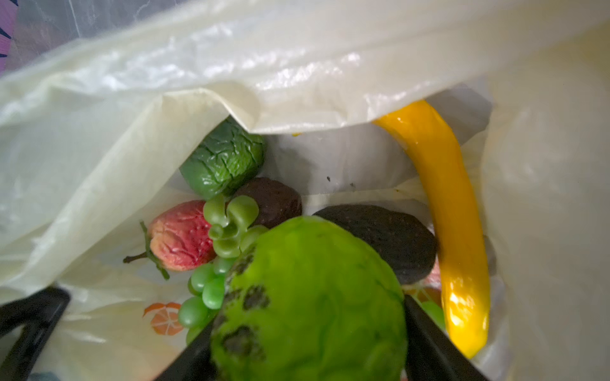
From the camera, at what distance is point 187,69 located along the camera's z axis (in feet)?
0.181

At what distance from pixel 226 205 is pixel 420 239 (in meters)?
0.118

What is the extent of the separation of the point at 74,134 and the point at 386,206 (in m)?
0.162

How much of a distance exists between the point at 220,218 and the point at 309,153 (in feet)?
0.279

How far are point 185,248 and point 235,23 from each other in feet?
0.490

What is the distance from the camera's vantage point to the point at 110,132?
69 millimetres

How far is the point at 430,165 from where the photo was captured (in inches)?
4.96

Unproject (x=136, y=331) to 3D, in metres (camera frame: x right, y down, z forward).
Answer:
(-0.115, 0.087, 0.134)

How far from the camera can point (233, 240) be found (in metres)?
0.128

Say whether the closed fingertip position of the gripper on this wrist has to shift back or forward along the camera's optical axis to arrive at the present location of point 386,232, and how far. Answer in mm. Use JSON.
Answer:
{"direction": "forward", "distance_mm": 31}

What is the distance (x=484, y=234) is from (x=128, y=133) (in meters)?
0.178

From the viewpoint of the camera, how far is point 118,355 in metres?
0.125

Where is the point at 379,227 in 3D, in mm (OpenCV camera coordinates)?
(36, 24, 126)

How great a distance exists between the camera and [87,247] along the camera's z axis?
8.1 centimetres

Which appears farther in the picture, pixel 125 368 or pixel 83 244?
pixel 125 368

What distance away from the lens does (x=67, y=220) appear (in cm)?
7.2

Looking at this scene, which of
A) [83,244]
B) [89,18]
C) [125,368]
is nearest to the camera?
[83,244]

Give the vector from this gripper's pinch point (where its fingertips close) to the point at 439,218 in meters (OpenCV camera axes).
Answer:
(0.072, -0.031, 0.033)

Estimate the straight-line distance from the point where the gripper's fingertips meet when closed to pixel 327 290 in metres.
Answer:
0.041

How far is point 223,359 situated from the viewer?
56mm

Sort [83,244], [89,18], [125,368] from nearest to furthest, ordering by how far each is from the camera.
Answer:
1. [83,244]
2. [125,368]
3. [89,18]

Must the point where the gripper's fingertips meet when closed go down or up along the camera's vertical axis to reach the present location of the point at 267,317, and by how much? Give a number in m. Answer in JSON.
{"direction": "up", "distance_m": 0.018}

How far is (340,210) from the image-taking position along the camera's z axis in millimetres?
136

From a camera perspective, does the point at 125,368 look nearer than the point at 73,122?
No

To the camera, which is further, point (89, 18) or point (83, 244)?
point (89, 18)

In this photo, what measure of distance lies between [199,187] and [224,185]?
0.059 feet

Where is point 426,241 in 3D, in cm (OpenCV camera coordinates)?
(6.3, 3.2, 12.6)
